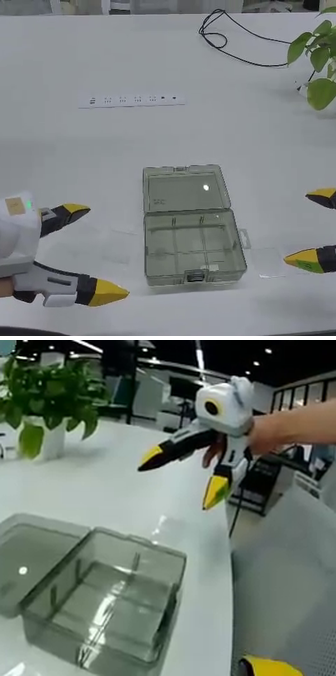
Seen from the camera, the box seen at (99,594) lies at a depth of 0.270m.
The estimated depth of pixel (188,632) from the camera is 0.258m.
The distance from the camera to pixel (76,549) is 0.266m.
The range from the camera to pixel (194,533) is 0.475m.
The segment joining the box seen at (99,594) and pixel (194,533) has a length of 0.242m.
Measured from the camera, pixel (154,374) sits behind pixel (288,598) by 4.909m.
From the look of it, pixel (129,471) is 0.734m from the camera.
distance from pixel (129,471) to pixel (188,632) is roughly 0.544m
